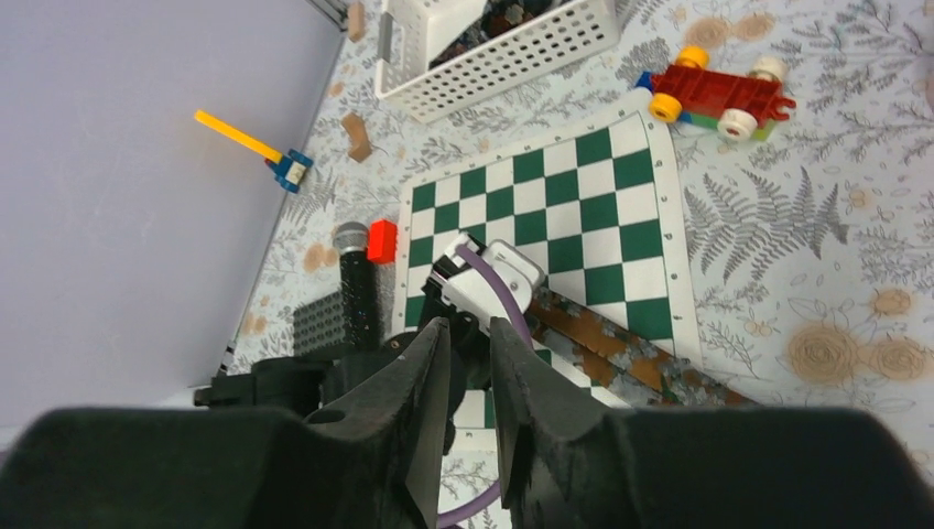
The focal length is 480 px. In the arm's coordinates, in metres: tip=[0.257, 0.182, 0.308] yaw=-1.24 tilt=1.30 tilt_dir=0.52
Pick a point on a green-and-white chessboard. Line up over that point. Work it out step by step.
Green-and-white chessboard: pixel (572, 193)
Spot straight below the gripper: (678, 402)
Error right in the image ≈ -0.071 m
Error up in the image ≈ 0.212 m
Image right, in the arm's axes = (cos(yaw), sin(yaw)) = (cos(-1.24), sin(-1.24)) = (0.325, -0.946)
Image up, in the arm's axes = (-sin(yaw), cos(yaw)) = (0.946, 0.325)
Move = error right · image right + error up · image up = -0.071 · (0.325, -0.946) + 0.212 · (0.946, 0.325) = (0.177, 0.136) m
Target = tip + move = (0.257, 0.182) + (0.177, 0.136) = (0.434, 0.318) m
Distance to move = √(0.177² + 0.136²) = 0.223 m
Lined up already (within 0.02 m)? 0.223 ≥ 0.02, so no
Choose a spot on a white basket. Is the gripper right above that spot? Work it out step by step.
White basket: pixel (575, 30)
Spot straight below the gripper: (678, 402)
Error right in the image ≈ -0.035 m
Error up in the image ≈ 0.370 m
Image right, in the arm's axes = (cos(yaw), sin(yaw)) = (cos(-1.24), sin(-1.24)) = (0.325, -0.946)
Image up, in the arm's axes = (-sin(yaw), cos(yaw)) = (0.946, 0.325)
Move = error right · image right + error up · image up = -0.035 · (0.325, -0.946) + 0.370 · (0.946, 0.325) = (0.339, 0.153) m
Target = tip + move = (0.257, 0.182) + (0.339, 0.153) = (0.596, 0.335) m
Distance to move = √(0.339² + 0.153²) = 0.372 m
Lined up (within 0.02 m)? 0.372 ≥ 0.02, so no
